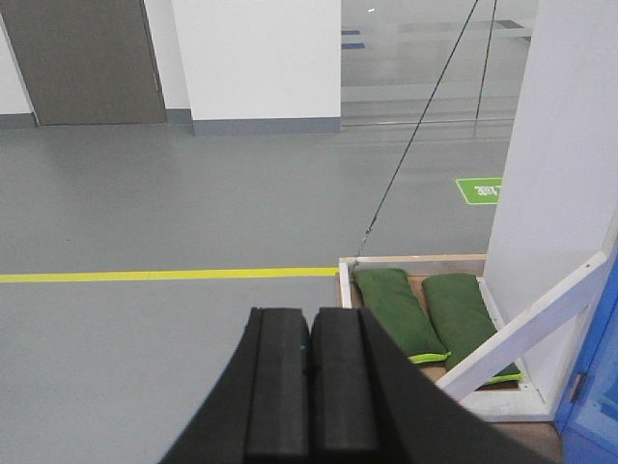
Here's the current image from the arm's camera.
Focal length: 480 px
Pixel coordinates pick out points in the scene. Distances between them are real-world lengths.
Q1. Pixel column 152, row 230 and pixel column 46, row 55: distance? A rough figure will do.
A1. 1.7 m

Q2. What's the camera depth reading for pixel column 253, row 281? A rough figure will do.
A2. 1.8 m

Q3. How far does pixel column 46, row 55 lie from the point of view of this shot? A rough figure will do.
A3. 3.1 m

